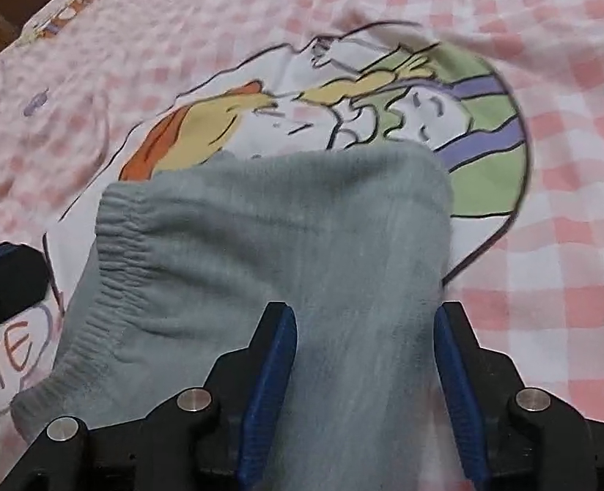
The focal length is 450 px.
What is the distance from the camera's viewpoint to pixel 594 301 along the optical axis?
0.136m

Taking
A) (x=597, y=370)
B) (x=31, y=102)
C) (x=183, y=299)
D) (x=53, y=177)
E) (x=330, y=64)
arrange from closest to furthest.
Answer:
(x=597, y=370) < (x=183, y=299) < (x=330, y=64) < (x=53, y=177) < (x=31, y=102)

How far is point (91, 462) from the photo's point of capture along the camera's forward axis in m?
0.073

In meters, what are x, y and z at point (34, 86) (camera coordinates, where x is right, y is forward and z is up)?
(-0.399, 0.544, 0.215)

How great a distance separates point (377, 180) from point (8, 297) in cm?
13.1

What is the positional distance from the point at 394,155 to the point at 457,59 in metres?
0.116

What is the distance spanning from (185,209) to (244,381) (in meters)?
0.090

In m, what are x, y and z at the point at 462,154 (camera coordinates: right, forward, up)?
(0.076, 0.203, 0.043)

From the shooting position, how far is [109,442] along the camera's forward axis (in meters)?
0.078

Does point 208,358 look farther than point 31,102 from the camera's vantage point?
No

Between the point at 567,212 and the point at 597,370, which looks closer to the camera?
the point at 597,370

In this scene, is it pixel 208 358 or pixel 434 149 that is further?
pixel 434 149

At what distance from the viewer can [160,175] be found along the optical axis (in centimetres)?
17.7

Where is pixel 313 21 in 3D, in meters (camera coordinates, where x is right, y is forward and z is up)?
(0.005, 0.349, 0.188)

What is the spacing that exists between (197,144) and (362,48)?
0.432 feet

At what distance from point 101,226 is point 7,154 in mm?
406

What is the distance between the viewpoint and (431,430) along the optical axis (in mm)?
124

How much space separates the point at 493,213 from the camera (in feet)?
0.592

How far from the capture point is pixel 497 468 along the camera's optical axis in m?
0.065

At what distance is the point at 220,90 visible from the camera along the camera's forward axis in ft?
1.170

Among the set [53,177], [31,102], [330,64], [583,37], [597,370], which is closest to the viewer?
[597,370]

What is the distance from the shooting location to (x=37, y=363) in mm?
213

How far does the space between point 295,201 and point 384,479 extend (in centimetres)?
9.9
